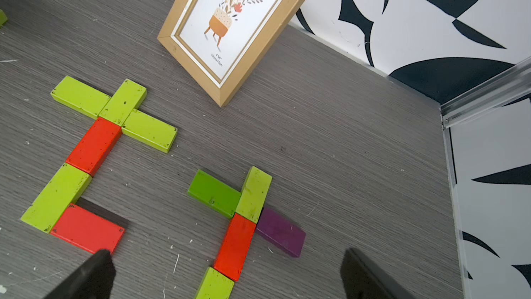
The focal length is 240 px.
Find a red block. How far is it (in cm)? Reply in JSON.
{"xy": [87, 156], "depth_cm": 25.9}
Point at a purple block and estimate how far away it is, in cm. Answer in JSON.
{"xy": [276, 229], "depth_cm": 27.9}
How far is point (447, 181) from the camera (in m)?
0.397
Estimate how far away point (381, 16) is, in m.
0.436
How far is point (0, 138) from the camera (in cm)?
26.5
